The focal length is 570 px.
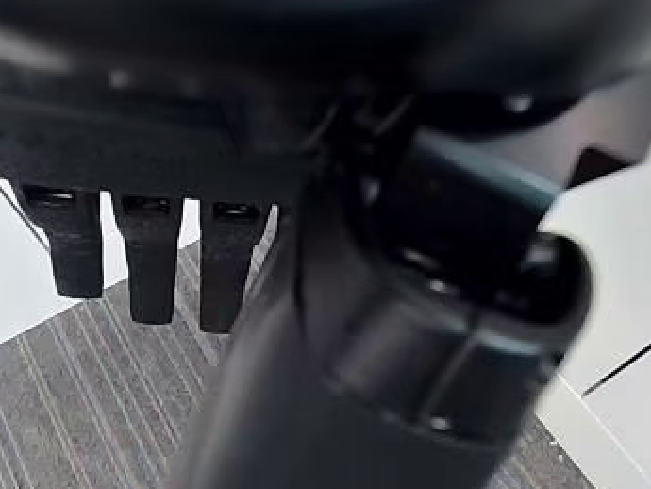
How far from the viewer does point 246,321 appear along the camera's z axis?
63mm

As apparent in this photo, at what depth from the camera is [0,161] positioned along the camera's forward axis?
73mm

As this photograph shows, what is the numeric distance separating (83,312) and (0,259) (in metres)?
0.126

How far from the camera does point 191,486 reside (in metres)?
0.071

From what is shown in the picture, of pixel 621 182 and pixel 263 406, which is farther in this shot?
pixel 621 182

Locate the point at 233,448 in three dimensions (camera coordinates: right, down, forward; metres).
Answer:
(-0.011, 0.023, 0.062)

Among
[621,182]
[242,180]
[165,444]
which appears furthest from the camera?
[165,444]

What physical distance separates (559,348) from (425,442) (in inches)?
0.66

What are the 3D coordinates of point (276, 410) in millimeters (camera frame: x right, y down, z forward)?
(-5, 18, 60)

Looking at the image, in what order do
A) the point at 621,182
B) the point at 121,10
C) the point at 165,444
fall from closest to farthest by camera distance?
the point at 121,10 → the point at 621,182 → the point at 165,444

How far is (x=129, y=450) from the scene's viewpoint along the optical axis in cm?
61.3

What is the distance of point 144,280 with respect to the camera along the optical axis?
0.453 ft

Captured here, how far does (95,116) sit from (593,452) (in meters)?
0.644

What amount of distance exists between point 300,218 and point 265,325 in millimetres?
12

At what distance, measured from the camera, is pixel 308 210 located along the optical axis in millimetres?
61

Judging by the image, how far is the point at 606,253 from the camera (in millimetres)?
467

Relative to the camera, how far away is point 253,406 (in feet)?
0.198

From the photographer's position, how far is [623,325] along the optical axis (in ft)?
1.615

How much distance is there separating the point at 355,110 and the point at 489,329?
0.025 meters

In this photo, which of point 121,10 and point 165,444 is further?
point 165,444

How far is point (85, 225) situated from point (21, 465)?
62.9 centimetres

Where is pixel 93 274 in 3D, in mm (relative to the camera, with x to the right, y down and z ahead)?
(-53, 7, 127)

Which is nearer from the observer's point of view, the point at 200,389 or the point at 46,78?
the point at 46,78
